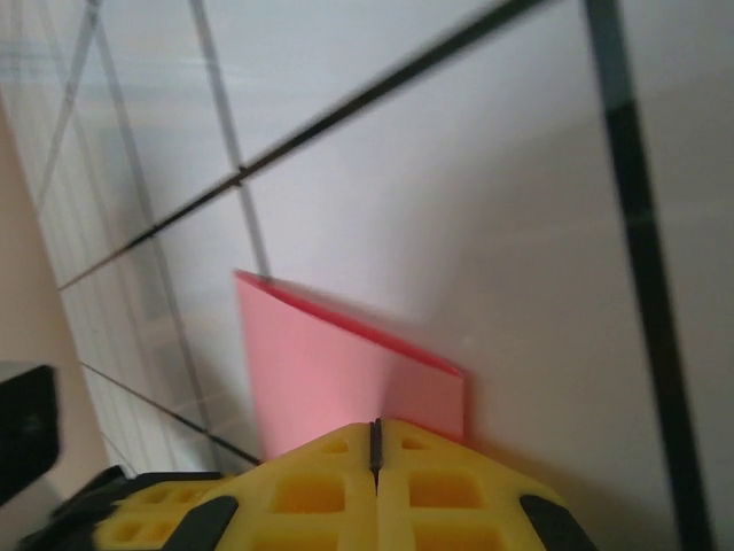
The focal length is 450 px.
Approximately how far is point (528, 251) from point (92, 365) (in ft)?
1.865

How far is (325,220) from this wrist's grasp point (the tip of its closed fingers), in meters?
0.050

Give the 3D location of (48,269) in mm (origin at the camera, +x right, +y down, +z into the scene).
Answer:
(-441, -16, 623)

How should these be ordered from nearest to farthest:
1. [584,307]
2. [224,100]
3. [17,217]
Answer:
[584,307], [224,100], [17,217]

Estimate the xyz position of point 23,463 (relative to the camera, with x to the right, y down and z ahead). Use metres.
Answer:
(-0.121, 0.065, 0.158)

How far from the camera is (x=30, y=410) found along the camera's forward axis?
162 mm

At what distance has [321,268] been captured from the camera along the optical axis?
10.9 centimetres

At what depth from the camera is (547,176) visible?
0.062 metres

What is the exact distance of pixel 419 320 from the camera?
8.8 cm

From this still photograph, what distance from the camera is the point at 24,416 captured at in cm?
16.0

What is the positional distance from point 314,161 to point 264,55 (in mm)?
29

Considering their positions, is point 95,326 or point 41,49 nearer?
point 41,49

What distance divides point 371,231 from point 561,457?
0.053 meters

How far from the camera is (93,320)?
1.382 ft

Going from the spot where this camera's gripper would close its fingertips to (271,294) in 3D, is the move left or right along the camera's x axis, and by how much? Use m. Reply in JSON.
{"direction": "left", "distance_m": 0.029}

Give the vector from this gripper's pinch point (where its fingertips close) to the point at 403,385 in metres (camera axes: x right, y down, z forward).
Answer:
(0.006, -0.012, 0.002)

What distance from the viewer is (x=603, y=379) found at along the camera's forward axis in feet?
0.205

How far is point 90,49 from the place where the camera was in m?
0.217

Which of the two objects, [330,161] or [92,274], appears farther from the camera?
[92,274]

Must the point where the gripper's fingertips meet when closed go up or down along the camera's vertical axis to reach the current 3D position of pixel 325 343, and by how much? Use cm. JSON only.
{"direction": "up", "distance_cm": 1.8}

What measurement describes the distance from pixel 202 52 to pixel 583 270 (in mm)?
121

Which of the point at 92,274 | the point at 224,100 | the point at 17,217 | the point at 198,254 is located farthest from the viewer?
the point at 17,217

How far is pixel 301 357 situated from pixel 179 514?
84 mm

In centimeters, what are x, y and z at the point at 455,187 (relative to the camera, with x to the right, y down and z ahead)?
(1.5, -1.5, 7.4)

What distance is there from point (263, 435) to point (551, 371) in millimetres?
123

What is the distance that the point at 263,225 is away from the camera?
0.414 feet

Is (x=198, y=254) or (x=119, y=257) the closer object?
(x=198, y=254)
